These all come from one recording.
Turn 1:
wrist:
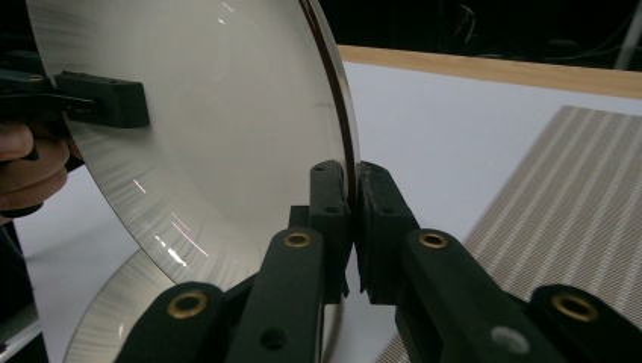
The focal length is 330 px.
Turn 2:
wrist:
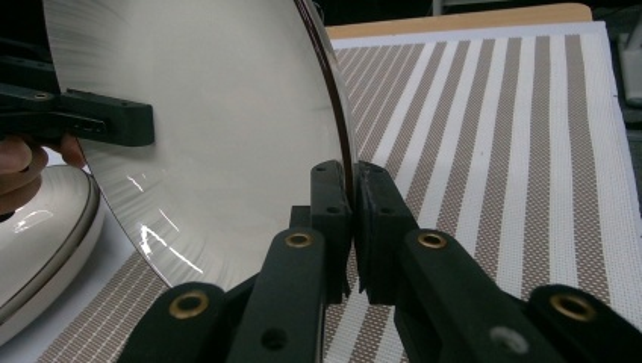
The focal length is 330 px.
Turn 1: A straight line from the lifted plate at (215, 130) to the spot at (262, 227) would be five centimetres long.
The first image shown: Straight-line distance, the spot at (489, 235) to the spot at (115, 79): twenty-six centimetres.
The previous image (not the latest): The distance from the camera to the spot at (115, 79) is seventeen centimetres.
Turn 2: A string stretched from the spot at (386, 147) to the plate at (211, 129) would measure fourteen centimetres.
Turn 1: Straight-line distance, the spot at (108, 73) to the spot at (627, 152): thirty-seven centimetres.
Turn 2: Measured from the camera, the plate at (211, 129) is sixteen centimetres away.
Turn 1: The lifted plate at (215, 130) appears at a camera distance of sixteen centimetres.
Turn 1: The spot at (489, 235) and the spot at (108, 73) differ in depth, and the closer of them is the spot at (108, 73).
